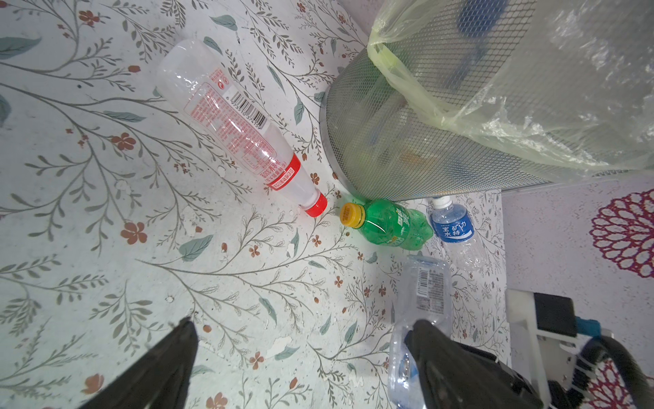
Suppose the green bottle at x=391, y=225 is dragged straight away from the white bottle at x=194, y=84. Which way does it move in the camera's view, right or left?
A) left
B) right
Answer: B
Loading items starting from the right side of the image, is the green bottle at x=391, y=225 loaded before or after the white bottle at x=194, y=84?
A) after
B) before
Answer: B
